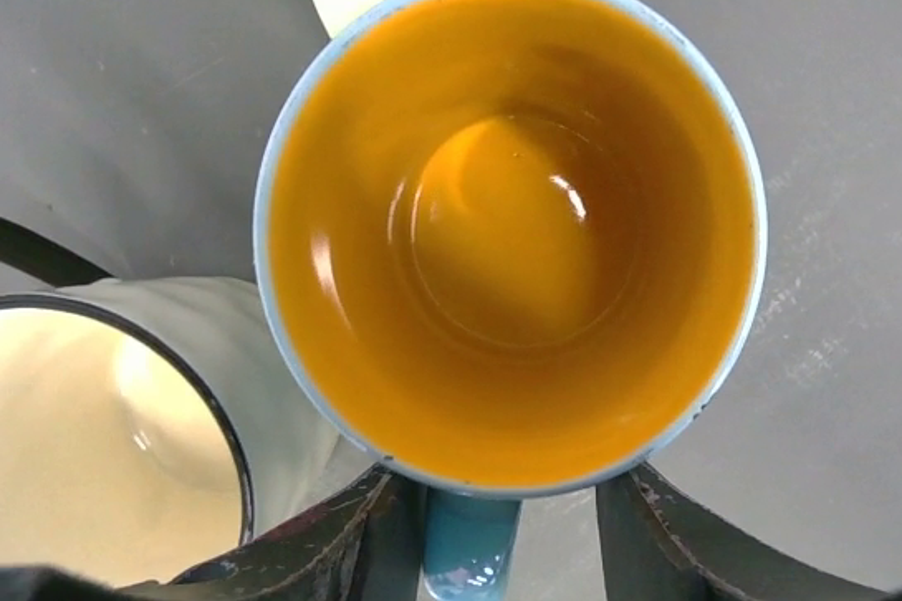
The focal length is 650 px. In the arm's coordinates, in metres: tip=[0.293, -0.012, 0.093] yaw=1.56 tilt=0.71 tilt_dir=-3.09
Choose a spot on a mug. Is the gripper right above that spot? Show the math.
Mug: pixel (508, 202)
Going straight down, the gripper lands at: (529, 380)
Error right in the image: about -0.002 m
Error up in the image: about 0.056 m
Image right, in the arm's axes = (cos(yaw), sin(yaw)) = (cos(1.56), sin(1.56)) = (0.011, 1.000)
Image up, in the arm's axes = (-sin(yaw), cos(yaw)) = (-1.000, 0.011)
Move = error right * image right + error up * image up = -0.002 * (0.011, 1.000) + 0.056 * (-1.000, 0.011) = (-0.056, -0.001) m
Goal = tip + move = (0.293, -0.012) + (-0.056, -0.001) = (0.237, -0.013) m
Distance to move = sqrt((-0.056)^2 + (-0.001)^2) = 0.056 m
Lined up (within 0.02 m)? 0.056 >= 0.02, so no
